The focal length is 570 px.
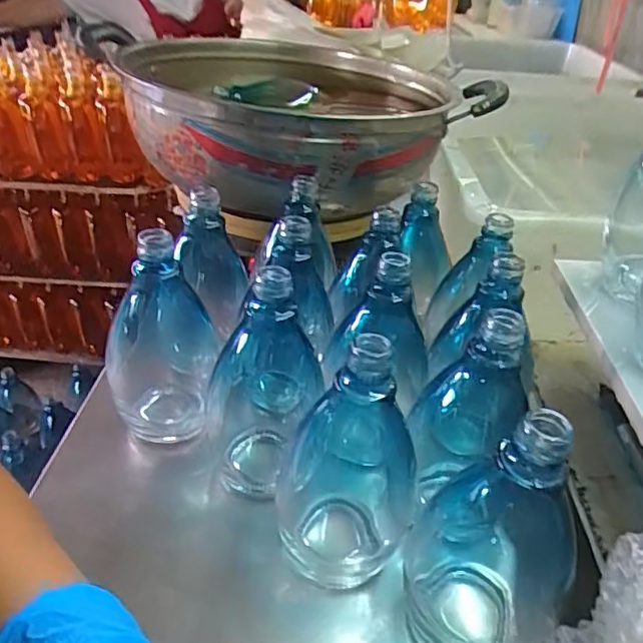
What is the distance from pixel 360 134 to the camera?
473mm

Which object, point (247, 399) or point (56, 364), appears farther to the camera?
point (56, 364)

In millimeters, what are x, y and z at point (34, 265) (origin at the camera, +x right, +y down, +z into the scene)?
(-646, -125, 1282)

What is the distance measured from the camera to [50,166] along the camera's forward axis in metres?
1.16

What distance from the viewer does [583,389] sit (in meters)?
0.40

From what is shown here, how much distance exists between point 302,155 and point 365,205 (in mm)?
94

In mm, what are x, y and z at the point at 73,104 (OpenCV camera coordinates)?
(-492, -430, 1130)

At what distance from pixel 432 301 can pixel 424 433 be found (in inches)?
6.15

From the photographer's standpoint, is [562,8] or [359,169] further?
[562,8]

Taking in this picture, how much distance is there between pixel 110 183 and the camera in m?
1.14

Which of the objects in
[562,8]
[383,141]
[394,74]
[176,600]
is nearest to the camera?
[176,600]

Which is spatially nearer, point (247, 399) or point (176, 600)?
point (176, 600)

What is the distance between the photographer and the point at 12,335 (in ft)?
4.58

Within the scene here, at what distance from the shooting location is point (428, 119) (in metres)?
0.52

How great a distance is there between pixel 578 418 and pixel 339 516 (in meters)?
0.17

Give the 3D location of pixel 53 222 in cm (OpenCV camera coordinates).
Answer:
(-57.0, -21.0, 121.2)

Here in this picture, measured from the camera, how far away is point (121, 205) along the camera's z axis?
45.89 inches

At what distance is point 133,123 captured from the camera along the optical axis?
522 mm

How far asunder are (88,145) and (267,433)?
3.114 ft

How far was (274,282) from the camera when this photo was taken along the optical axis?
0.31 meters

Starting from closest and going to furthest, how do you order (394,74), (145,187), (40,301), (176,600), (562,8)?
1. (176,600)
2. (394,74)
3. (145,187)
4. (40,301)
5. (562,8)

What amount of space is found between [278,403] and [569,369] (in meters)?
0.22

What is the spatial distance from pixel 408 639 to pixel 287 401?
18.9 centimetres
